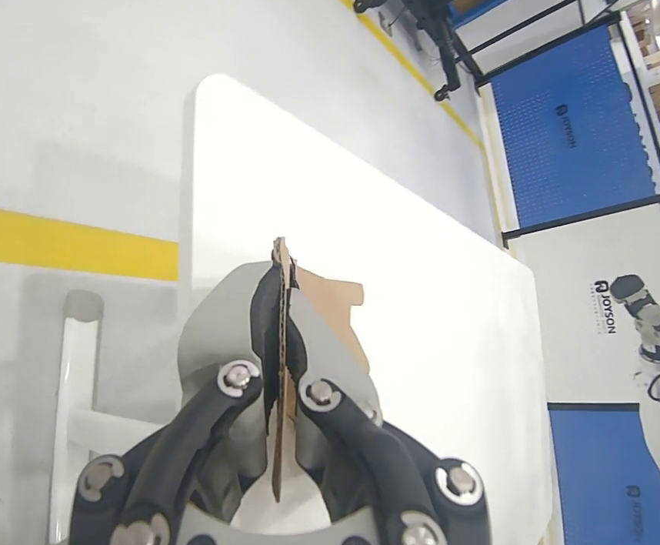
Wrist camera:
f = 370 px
Give me the depth of pixel x=271, y=356. Roughly is fine. Use a full sentence.

In this image, the depth of pixel x=271, y=356 is roughly 109 millimetres.

I need to know which of pixel x=202, y=484 and pixel x=438, y=150 is farther from the camera. Use a full sentence.

Given pixel x=202, y=484 and pixel x=438, y=150, the farther one from the lens is pixel x=438, y=150.

Let me know the depth of pixel x=21, y=440. Roughly is fine. Use a full sentence.

Pixel x=21, y=440 appears at a camera distance of 539 millimetres.

Compute the depth of pixel x=150, y=200 in camera coordinates. Roughly is fine. Use a full sentence.

In camera coordinates, pixel x=150, y=200 has a depth of 841 millimetres.

Depth reading at pixel x=73, y=293? Roughly is fine. Use a full sentence.

From the viewpoint of this photo, pixel x=73, y=293 is 658 millimetres away.

Tell me how far into the scene pixel x=351, y=489 sits, measured from the camera. Roughly is fine. Use a full sentence.

The camera is separated from pixel x=351, y=489 by 76 millimetres.

How far is pixel x=351, y=489 from pixel x=73, y=293? Roughly is fine. Use a full sentence.

The segment joining pixel x=351, y=489 and pixel x=73, y=293 has a length of 772 millimetres.

